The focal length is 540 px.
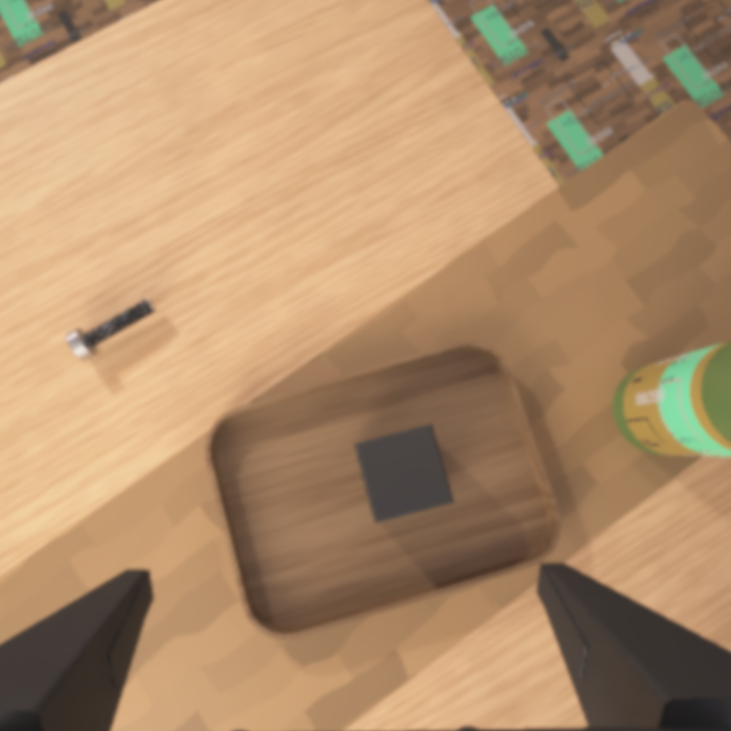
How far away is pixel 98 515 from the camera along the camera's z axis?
35.1 centimetres

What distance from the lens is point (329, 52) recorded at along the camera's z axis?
1.357ft

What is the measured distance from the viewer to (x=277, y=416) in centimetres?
36.4

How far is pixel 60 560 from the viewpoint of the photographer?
1.135ft

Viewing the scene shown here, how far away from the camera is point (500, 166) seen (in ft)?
1.322

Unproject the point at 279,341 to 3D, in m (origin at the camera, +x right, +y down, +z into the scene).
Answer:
(-0.062, -0.016, 0.376)

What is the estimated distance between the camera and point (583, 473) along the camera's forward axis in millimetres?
368

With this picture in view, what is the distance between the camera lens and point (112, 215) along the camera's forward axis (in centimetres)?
38.6

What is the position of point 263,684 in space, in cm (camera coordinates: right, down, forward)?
(-6.7, 20.5, 33.9)

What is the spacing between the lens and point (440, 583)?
34.7cm

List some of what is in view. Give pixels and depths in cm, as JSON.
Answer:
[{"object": "tray", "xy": [321, 504], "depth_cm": 35.5}, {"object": "bolt", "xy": [106, 331], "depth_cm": 35.7}, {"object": "block", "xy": [403, 473], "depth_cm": 31.4}]
